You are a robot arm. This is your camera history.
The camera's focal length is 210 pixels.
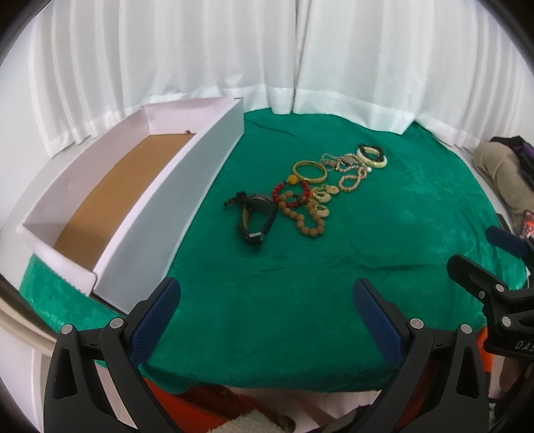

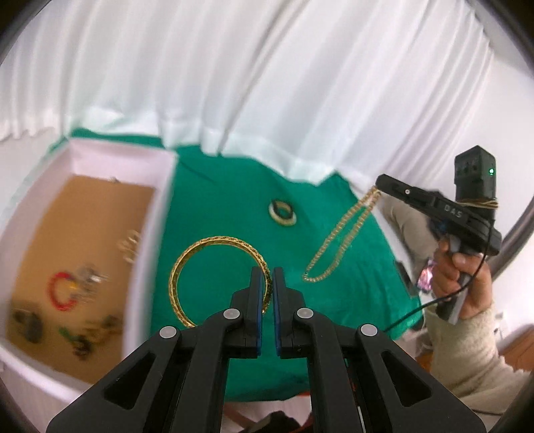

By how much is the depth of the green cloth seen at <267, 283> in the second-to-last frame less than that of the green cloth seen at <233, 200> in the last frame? 30.0 centimeters
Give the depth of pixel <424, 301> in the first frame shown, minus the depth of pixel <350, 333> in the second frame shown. 13.7 centimeters
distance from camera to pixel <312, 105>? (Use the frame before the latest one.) 58.4 centimeters
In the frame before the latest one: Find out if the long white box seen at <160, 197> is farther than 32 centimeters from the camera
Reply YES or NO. NO
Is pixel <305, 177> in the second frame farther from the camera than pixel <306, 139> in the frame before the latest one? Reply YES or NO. YES
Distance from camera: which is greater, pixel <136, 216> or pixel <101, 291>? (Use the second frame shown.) pixel <136, 216>
